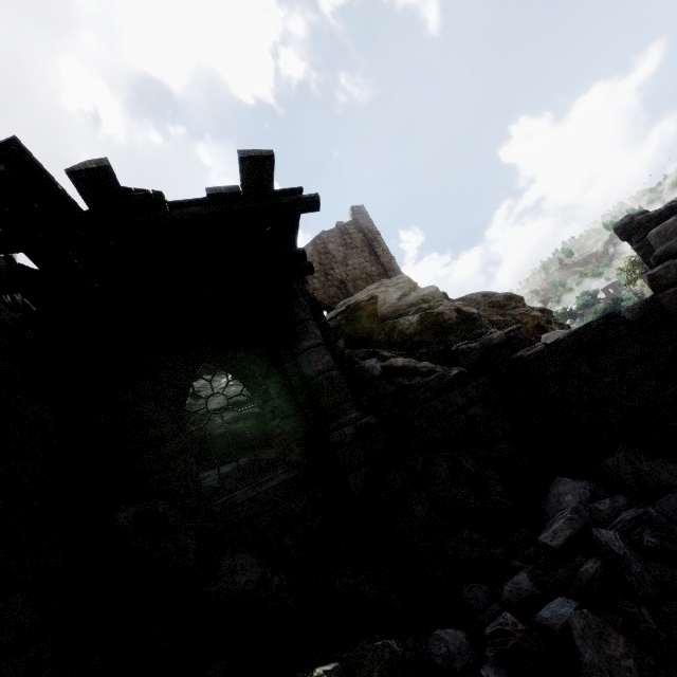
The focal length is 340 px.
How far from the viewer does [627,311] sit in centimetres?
543

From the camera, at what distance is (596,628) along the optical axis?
9.82 ft

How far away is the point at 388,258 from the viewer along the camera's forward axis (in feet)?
89.4

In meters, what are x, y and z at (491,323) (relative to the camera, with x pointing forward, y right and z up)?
(16.17, 7.30, 0.73)

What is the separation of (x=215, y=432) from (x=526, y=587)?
7.45 m

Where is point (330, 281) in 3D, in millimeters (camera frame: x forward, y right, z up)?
(25031, -587, 4185)

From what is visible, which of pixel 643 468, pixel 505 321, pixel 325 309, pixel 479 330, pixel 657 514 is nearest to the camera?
pixel 657 514

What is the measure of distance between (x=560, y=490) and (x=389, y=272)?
21.9m

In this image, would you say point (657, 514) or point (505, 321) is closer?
point (657, 514)

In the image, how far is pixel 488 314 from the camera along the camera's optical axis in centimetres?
1647

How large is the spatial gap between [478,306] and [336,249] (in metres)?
13.0

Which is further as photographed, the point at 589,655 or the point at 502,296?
the point at 502,296

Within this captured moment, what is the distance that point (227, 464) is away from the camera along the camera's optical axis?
8.15 m

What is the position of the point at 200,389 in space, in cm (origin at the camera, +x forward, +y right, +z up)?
(1105, -451, -167)

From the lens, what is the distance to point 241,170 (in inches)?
145

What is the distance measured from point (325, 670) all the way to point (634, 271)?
35775 millimetres

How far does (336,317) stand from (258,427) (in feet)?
26.9

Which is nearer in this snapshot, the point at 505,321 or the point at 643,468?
the point at 643,468

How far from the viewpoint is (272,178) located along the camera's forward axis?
154 inches

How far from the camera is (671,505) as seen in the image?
16.0 feet

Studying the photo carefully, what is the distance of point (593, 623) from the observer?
303 cm

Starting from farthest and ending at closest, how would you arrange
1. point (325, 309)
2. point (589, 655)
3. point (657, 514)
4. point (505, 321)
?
1. point (325, 309)
2. point (505, 321)
3. point (657, 514)
4. point (589, 655)

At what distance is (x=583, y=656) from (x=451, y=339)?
1096cm
